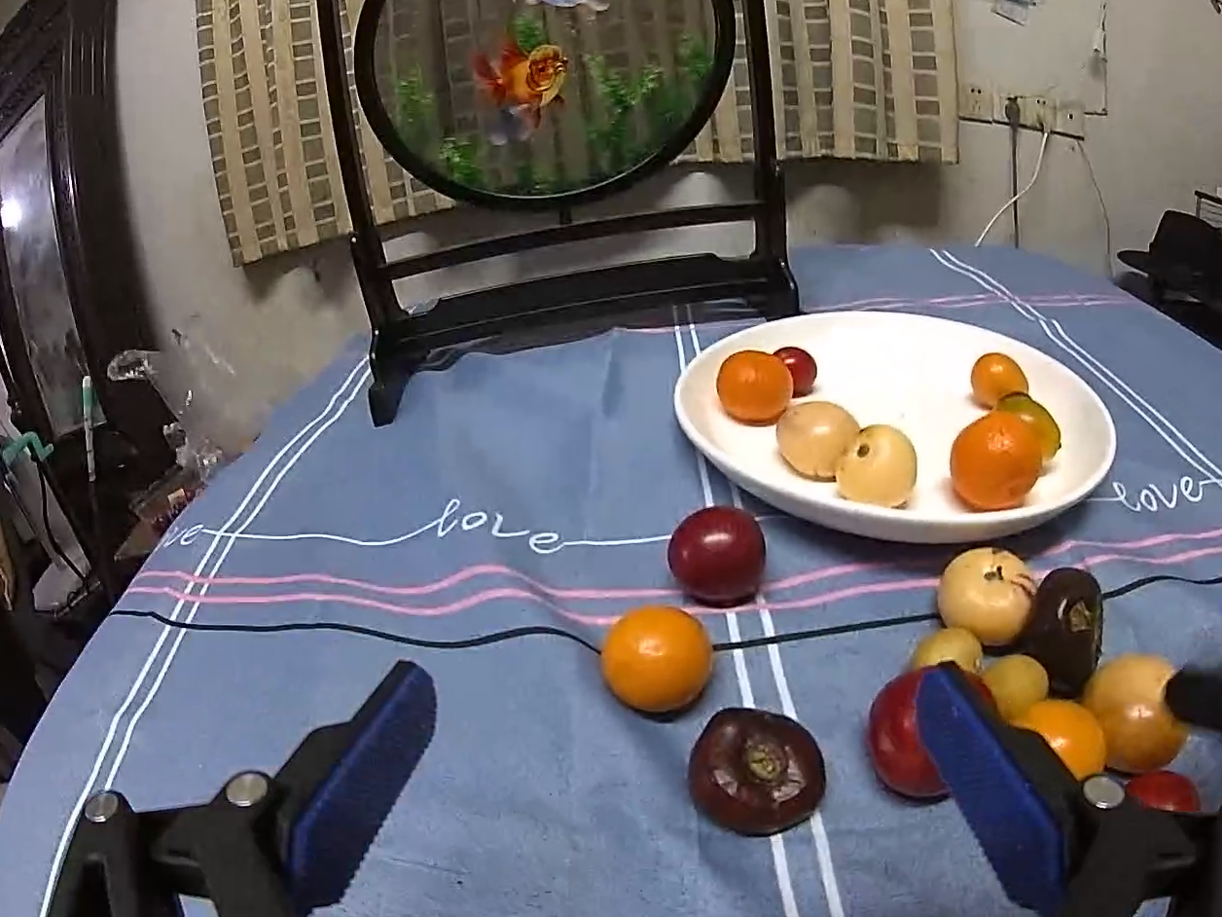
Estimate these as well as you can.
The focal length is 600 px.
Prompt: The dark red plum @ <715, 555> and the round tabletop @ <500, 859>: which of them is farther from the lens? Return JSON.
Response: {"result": "dark red plum"}

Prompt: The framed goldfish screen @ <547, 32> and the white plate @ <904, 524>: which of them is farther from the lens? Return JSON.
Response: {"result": "framed goldfish screen"}

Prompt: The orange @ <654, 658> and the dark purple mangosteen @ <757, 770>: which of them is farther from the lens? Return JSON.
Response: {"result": "orange"}

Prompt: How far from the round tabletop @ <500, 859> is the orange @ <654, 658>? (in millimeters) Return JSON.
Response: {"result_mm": 84}

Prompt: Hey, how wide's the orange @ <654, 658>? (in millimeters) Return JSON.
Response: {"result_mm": 38}

